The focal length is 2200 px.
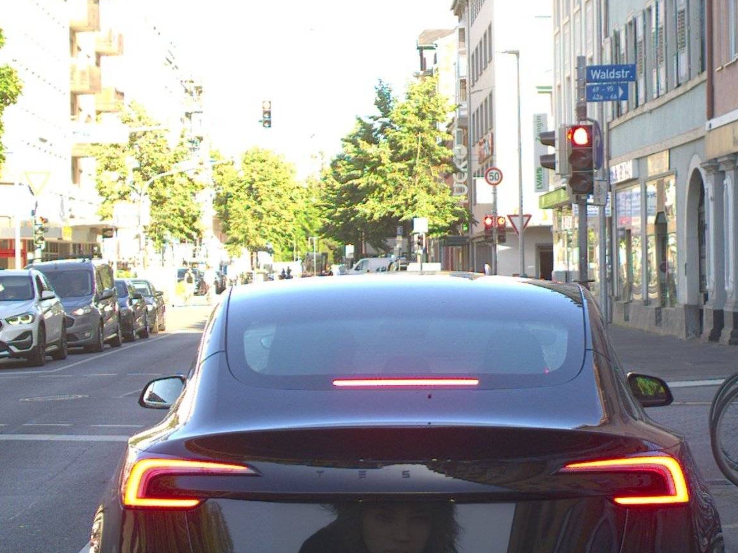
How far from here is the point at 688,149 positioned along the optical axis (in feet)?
147

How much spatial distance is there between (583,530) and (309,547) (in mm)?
711

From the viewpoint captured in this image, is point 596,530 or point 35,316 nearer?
point 596,530

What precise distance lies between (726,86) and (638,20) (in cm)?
1282

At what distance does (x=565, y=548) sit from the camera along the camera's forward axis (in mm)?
5648

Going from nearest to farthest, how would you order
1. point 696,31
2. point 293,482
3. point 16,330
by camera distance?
point 293,482
point 16,330
point 696,31

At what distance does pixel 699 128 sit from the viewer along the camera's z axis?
43270 mm

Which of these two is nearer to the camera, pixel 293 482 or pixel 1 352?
pixel 293 482

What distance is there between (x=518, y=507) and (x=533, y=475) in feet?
0.36

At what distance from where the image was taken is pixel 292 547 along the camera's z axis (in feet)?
19.0

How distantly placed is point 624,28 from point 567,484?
51414 millimetres

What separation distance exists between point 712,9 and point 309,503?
37244 mm

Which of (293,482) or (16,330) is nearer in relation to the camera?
(293,482)

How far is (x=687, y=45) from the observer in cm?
4501

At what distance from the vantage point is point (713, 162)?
137 ft

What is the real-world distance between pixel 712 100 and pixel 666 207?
695 centimetres

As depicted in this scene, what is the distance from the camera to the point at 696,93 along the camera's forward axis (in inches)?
1719

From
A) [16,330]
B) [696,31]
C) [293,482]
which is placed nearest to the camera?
[293,482]

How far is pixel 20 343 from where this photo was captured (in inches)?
1360

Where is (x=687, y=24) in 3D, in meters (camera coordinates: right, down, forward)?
(6.52, -5.14, 44.93)

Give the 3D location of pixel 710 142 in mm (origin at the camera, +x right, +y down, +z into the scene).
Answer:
(6571, -2563, 42151)

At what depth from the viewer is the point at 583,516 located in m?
5.73

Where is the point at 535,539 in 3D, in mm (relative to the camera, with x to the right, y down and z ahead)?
(431, 675, 5672)
